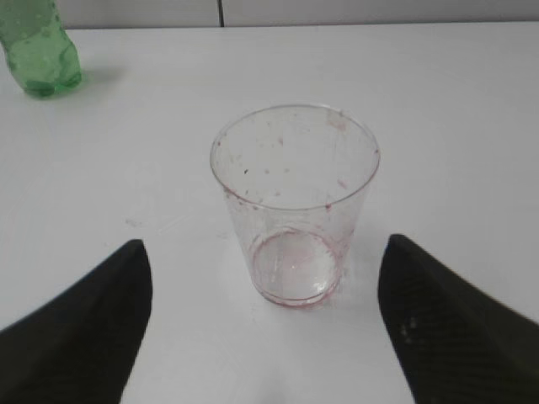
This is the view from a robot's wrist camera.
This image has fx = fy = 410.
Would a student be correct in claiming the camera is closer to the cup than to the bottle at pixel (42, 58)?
yes
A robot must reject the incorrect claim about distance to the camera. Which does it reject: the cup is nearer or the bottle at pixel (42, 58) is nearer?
the bottle is nearer
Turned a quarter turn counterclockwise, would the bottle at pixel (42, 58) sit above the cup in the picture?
no
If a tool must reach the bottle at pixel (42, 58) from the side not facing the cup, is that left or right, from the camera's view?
left
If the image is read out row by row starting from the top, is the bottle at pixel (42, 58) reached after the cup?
no
